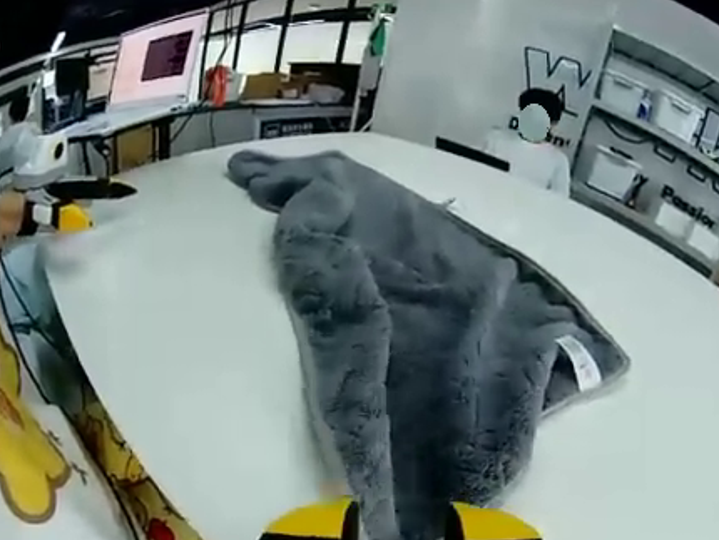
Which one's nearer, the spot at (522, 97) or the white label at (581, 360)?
The white label at (581, 360)
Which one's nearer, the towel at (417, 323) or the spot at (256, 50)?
The towel at (417, 323)
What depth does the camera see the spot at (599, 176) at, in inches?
66.1 inches
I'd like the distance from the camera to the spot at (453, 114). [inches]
98.5 inches
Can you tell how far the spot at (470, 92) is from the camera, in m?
2.382 meters
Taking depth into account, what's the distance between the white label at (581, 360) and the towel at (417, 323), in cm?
14.4 centimeters
